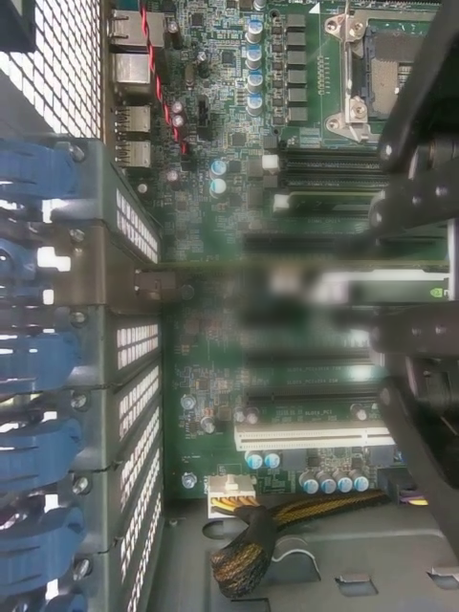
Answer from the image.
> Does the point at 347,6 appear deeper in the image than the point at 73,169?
yes
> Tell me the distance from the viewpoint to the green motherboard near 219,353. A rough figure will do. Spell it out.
twenty centimetres
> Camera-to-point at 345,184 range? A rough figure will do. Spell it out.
twenty-one centimetres
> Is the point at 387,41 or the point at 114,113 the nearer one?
the point at 114,113
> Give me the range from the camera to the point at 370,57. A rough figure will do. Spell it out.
twenty-one centimetres
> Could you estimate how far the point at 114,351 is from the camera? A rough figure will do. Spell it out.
ten centimetres
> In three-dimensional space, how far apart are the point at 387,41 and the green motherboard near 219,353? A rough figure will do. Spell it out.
twenty centimetres
